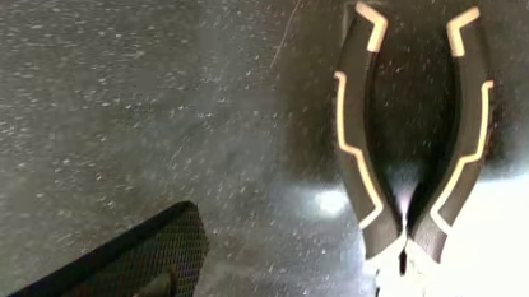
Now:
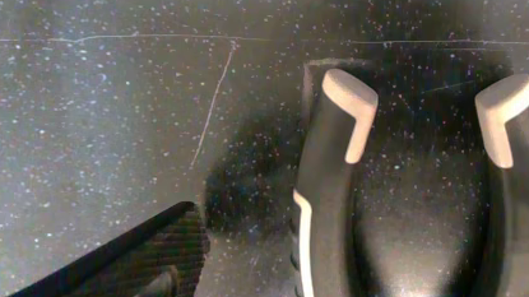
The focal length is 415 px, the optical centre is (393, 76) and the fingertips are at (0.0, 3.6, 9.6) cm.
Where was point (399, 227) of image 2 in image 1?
[399, 110]
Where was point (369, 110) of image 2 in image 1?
[382, 20]
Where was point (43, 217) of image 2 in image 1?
[178, 96]
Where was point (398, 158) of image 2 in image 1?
[399, 64]
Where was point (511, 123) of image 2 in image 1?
[463, 28]
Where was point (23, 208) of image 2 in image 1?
[167, 89]
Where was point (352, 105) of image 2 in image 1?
[373, 16]
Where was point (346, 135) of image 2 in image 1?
[368, 33]
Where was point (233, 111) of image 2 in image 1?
[300, 31]
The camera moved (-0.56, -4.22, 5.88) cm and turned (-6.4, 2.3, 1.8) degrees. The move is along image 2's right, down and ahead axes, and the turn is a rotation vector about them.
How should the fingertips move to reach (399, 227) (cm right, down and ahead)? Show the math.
Same point in image 1: (399, 110)
Lens distortion: small
Without the rotation = (399, 110) rotated by (6.4, -2.3, -1.8) degrees = (383, 64)
Parallax in y = 64 - 227 = -163 px
Pixels from centre = 64 - 76 = -12 px
Depth = (focal length × move down - pixels from centre × move ahead) / parallax = (415 × (-4.22) - (-12) × 5.88) / (-163) = (-1751.3 - (-70.56)) / (-163) = -1680.74 / (-163) = 10.3 cm
Right of the camera = (x - centre x) × depth / focal length = (399 - 393) × 10.3 / 415 = 0.1 cm
Down from the camera = (y - centre y) × depth / focal length = (227 - 76) × 10.3 / 415 = 3.7 cm
Offset = (right, down, depth) - fingertips = (0.1, 3.7, 10.3) - (0.0, 3.6, 9.6) = (0.1, 0.1, 0.7) cm
Between the fingers? yes
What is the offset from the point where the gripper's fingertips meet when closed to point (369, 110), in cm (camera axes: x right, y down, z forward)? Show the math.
Same point in image 1: (382, 20)
Lens distortion: small
Without the rotation = (382, 20) rotated by (6.4, -2.3, -1.8) degrees = (362, -28)
Parallax in y = -28 - 110 = -138 px
Pixels from centre = -28 - 76 = -104 px
Depth = (focal length × move down - pixels from centre × move ahead) / parallax = (415 × (-4.22) - (-104) × 5.88) / (-138) = (-1751.3 - (-611.52)) / (-138) = -1139.78 / (-138) = 8.3 cm
Right of the camera = (x - centre x) × depth / focal length = (369 - 393) × 8.3 / 415 = -0.5 cm
Down from the camera = (y - centre y) × depth / focal length = (110 - 76) × 8.3 / 415 = 0.7 cm
Offset = (right, down, depth) - fingertips = (-0.5, 0.7, 8.3) - (0.0, 3.6, 9.6) = (-0.5, -2.9, -1.3) cm
Between the fingers? no
